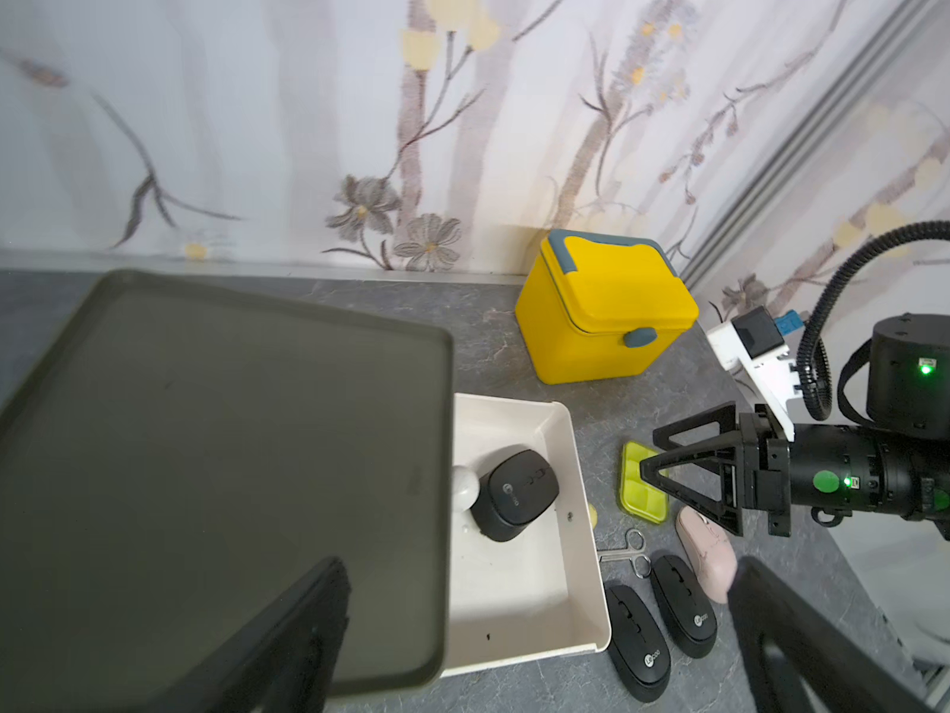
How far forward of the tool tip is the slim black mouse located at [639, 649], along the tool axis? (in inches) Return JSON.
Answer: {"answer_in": 6.8}
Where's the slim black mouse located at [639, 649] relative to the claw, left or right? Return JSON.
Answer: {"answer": "right"}
